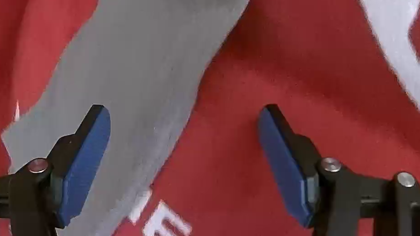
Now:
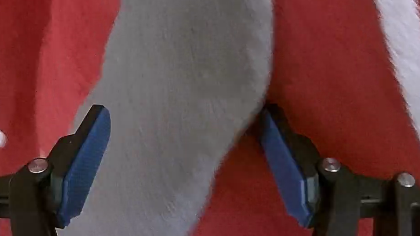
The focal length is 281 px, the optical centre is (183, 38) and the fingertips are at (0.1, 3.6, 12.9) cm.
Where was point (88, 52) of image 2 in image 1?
out of view
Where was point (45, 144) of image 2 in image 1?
[22, 95]
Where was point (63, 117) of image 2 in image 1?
[47, 59]
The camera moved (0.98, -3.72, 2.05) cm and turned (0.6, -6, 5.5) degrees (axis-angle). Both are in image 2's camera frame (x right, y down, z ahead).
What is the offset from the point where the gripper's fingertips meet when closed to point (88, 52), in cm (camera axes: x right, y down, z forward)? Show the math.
Match in image 1: out of view, so can't triangulate
Depth by eye ≈ 20.5 cm
Right of the camera ≈ -7.2 cm
Down from the camera ≈ 1.1 cm
Offset = (right, down, depth) − fingertips = (-7.2, 1.1, 20.5) − (0.1, 3.6, 12.9) = (-7.3, -2.5, 7.6) cm
Between the fingers? no
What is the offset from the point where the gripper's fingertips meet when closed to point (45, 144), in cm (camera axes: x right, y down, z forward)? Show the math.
Match in image 1: (22, 95)
Lens distortion: too large to triangulate
Depth by eye ≈ 28.6 cm
Right of the camera ≈ -16.4 cm
Down from the camera ≈ 12.5 cm
Offset = (right, down, depth) − fingertips = (-16.4, 12.5, 28.6) − (0.1, 3.6, 12.9) = (-16.5, 8.9, 15.7) cm
Between the fingers? no
